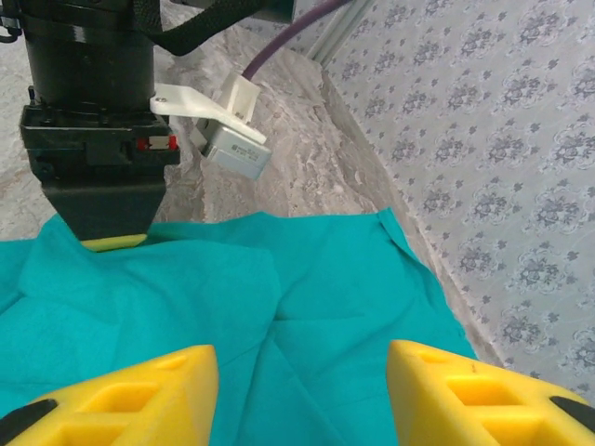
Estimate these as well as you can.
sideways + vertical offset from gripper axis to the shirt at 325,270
right: 28 millimeters / down: 132 millimeters
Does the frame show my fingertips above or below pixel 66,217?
below
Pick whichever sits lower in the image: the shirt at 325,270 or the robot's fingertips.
the robot's fingertips
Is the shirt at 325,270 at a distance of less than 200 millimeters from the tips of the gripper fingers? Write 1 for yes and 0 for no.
0
